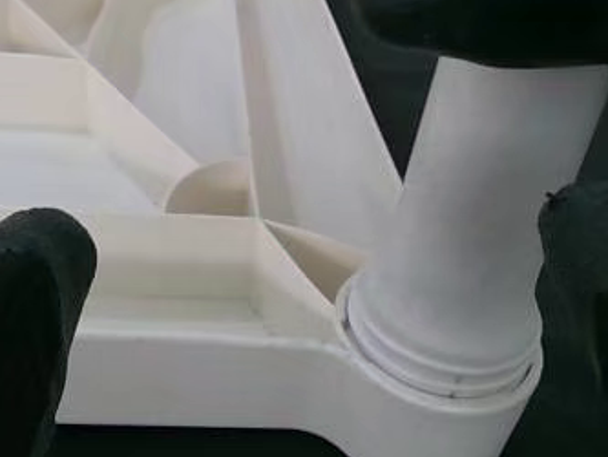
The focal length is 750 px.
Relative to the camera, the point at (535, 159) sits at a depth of 155 millimeters.
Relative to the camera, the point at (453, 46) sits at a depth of 108 millimeters.
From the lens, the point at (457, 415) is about 181 millimeters away.
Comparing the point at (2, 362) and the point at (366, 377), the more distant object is the point at (366, 377).
